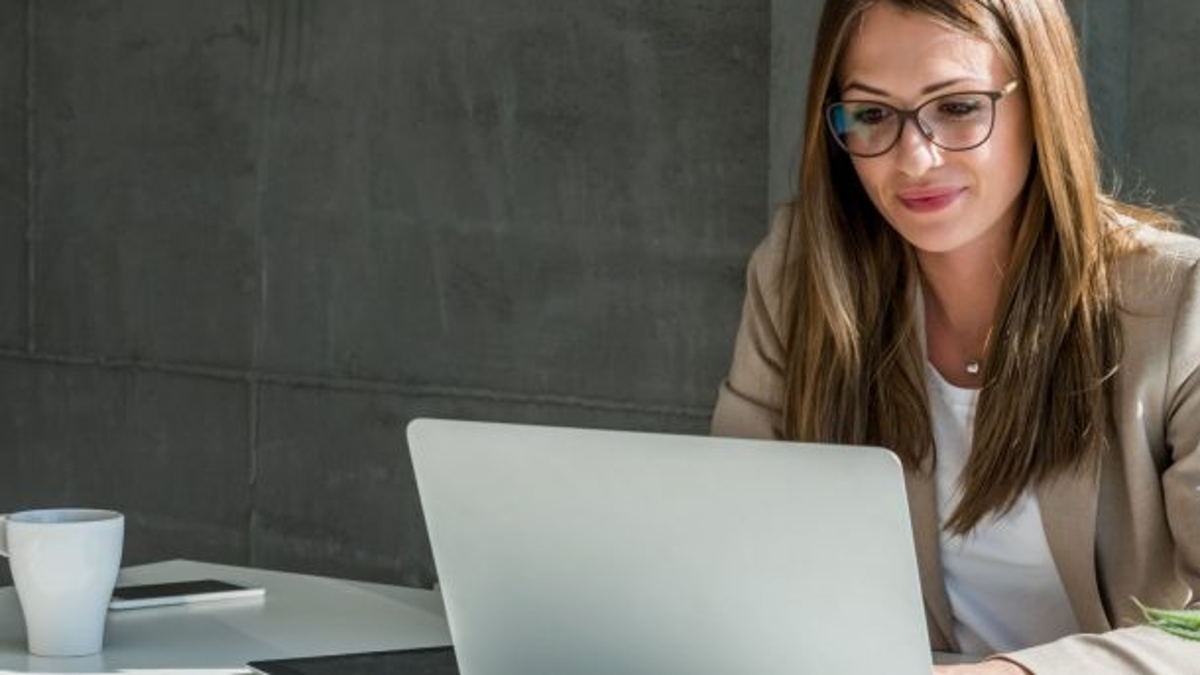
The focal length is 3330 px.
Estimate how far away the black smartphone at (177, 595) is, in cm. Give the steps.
Edges: (110, 600), (263, 588)
Real size across the line of sight ≈ 11.1 cm
Size in the image = √((263 − 110)² + (600 − 588)²) = 153 px
Distance from the camera = focal length × real size / size in the image = 3330 × 11.1 / 153 = 241.6 cm
